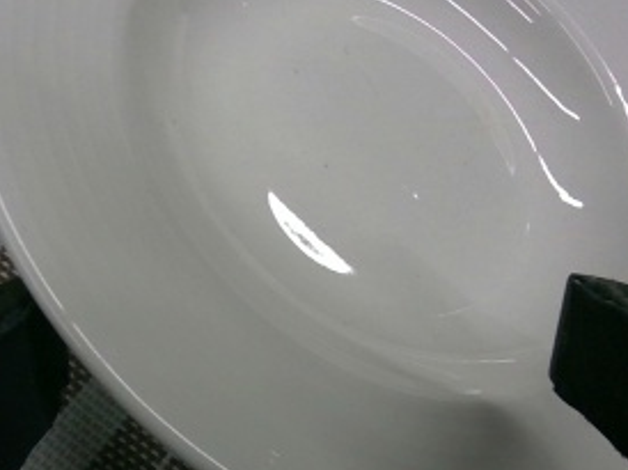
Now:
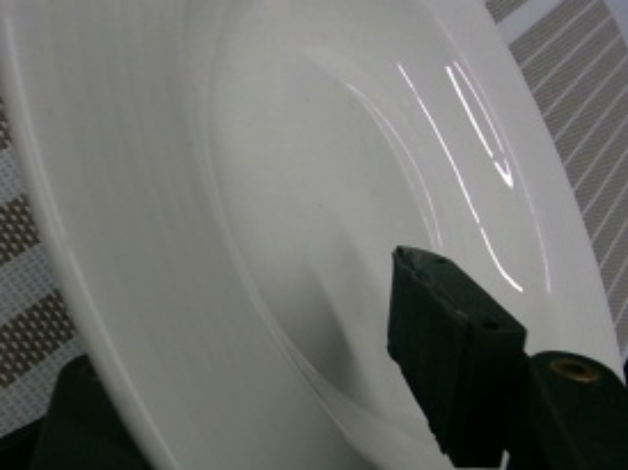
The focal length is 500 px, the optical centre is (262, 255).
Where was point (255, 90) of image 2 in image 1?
[279, 28]
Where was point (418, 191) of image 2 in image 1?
[466, 88]
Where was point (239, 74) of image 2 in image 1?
[260, 16]
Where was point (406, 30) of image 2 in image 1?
out of view
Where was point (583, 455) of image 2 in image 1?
on the gripper
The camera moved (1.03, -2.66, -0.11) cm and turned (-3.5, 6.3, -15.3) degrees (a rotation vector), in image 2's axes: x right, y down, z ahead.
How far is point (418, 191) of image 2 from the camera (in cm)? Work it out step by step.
In image 1: (466, 88)
Lens distortion: small
With the camera's turn undone = (466, 88) rotated by (3.5, -6.3, 15.3) degrees = (447, 113)
Shift in y = 113 - 191 = -78 px
Pixels from centre = 113 - 255 = -142 px
Depth = (focal length · move down - pixels from centre · move ahead) / shift = (500 · (-2.66) - (-142) · (-0.11)) / (-78) = (-1330 - 15.62) / (-78) = -1345.62 / (-78) = 17.3 cm
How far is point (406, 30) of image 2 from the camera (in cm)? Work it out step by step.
In image 1: out of view, so can't triangulate
Depth by eye ≈ 16.9 cm
